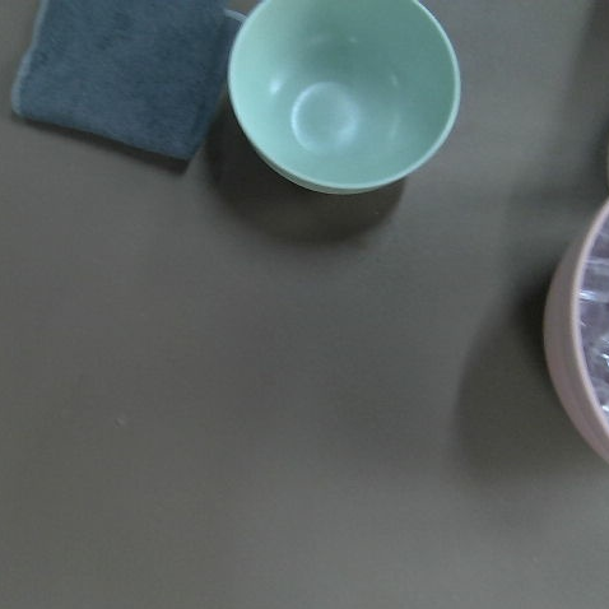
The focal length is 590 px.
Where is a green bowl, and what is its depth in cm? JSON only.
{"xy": [345, 88], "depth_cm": 38.4}
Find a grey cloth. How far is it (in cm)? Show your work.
Location: (124, 70)
Opposite edges: (33, 35), (221, 85)
Size in pixels = sqrt((221 - 33)^2 + (85 - 35)^2) = 195 px
True size: about 12.9 cm
Depth = focal length * true size / size in pixels = 590 * 12.9 / 195 = 39.0 cm
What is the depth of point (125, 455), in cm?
35.8
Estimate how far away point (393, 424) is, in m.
0.365
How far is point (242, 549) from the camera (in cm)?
35.1
